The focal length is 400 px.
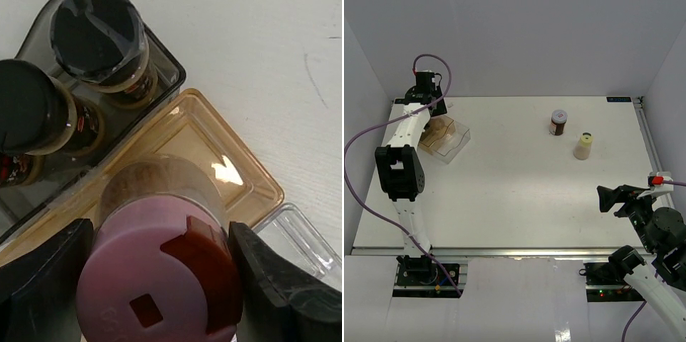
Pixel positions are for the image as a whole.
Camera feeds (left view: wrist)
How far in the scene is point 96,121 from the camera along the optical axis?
255mm

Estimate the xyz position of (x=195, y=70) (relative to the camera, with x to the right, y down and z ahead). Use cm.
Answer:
(1.7, -7.0, 27.8)

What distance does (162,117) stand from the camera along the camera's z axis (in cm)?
22.3

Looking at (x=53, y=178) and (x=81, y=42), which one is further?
(x=53, y=178)

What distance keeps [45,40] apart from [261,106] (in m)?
0.146

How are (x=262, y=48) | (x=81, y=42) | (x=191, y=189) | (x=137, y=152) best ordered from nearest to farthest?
(x=191, y=189)
(x=81, y=42)
(x=137, y=152)
(x=262, y=48)

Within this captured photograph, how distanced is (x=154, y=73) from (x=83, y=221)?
0.104 m

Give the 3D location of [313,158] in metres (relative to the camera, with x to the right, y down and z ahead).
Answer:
(0.100, -0.009, 0.277)

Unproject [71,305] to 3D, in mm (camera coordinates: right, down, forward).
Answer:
(-29, 39, 115)

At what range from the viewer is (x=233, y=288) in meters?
0.107

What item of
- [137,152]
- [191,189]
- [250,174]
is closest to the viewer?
[191,189]

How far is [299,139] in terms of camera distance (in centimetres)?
27.7

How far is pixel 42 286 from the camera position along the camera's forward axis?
0.092 meters

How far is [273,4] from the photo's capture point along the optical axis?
0.902 ft

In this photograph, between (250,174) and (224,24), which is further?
(224,24)

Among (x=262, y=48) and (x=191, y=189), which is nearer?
(x=191, y=189)

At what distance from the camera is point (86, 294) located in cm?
10.8

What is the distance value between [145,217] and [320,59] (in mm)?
217

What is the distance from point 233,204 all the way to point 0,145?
160mm

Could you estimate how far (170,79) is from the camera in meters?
0.216

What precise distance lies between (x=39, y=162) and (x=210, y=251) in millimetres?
193

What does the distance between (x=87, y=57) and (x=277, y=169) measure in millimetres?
161

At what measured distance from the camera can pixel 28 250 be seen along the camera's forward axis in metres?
0.234
